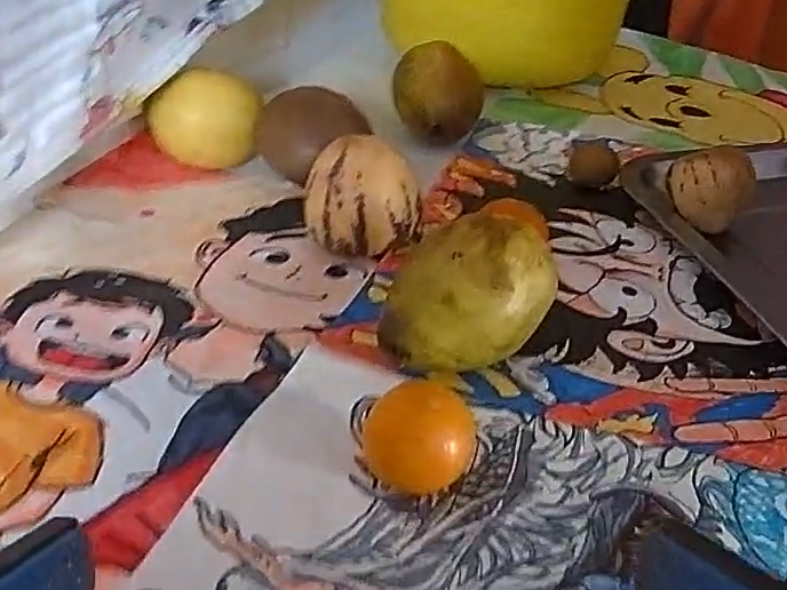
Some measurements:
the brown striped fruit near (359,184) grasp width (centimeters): 4.8
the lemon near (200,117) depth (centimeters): 40.8
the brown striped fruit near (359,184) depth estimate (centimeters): 34.1
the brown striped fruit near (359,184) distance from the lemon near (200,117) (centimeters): 11.4
